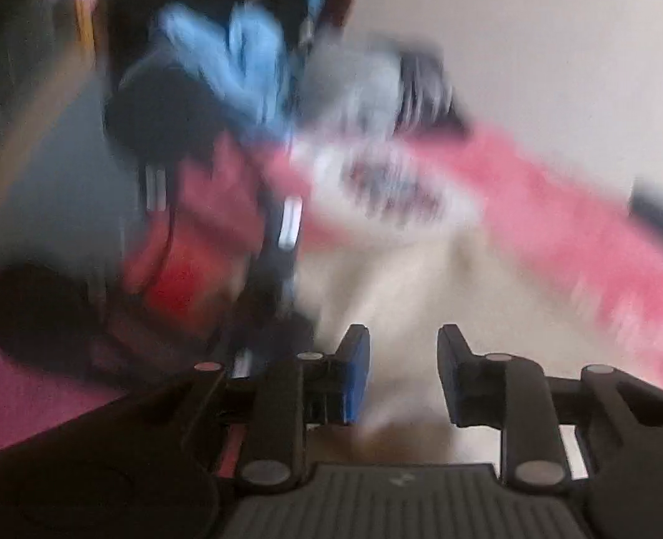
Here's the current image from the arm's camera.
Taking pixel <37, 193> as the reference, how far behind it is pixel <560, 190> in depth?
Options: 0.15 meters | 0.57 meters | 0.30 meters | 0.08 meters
0.57 meters
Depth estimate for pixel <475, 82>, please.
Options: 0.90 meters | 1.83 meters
1.83 meters
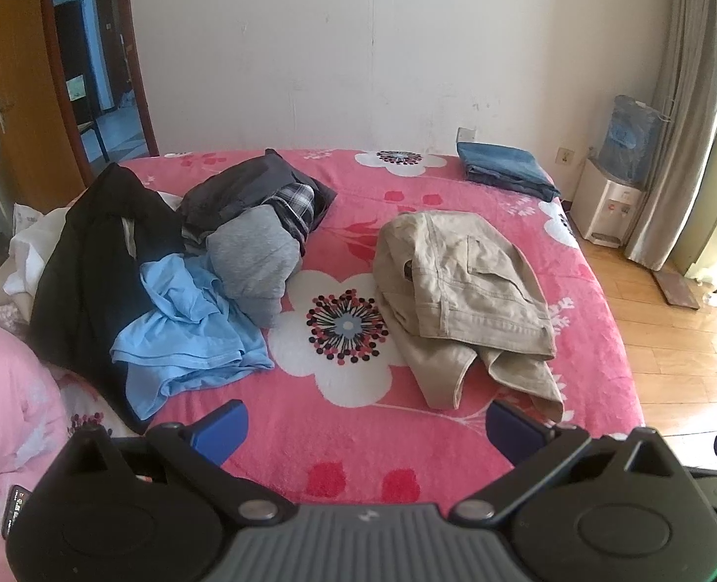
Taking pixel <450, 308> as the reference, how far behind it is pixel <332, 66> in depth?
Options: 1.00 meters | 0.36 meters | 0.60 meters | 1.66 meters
1.00 meters
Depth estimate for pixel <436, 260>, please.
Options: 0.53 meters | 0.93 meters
0.53 meters
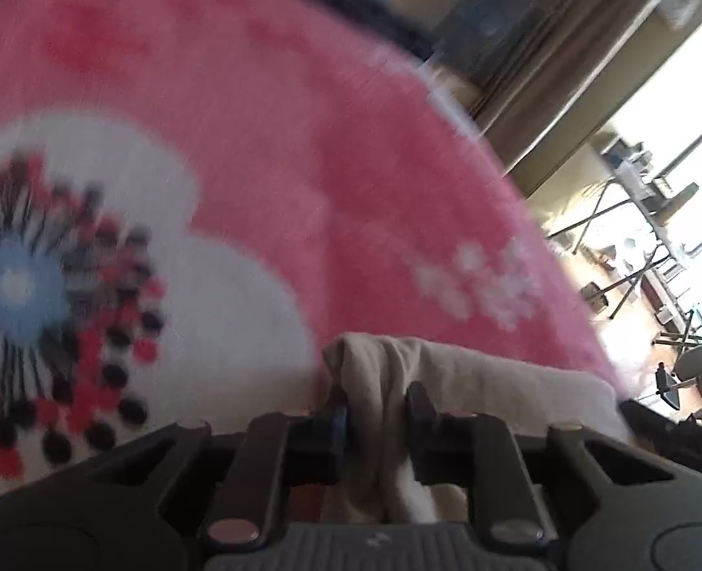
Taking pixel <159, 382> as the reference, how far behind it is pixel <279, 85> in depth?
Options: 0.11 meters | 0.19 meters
0.19 meters
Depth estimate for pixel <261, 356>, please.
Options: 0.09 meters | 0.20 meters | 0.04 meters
0.20 meters
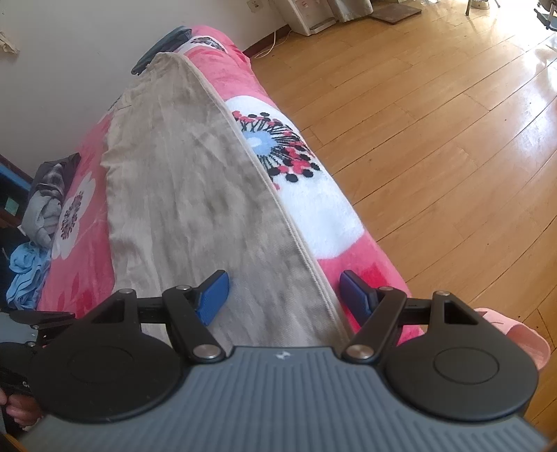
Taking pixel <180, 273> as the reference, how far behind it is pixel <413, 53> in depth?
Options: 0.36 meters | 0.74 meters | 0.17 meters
0.74 meters
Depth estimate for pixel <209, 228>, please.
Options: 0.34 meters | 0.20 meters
0.20 meters
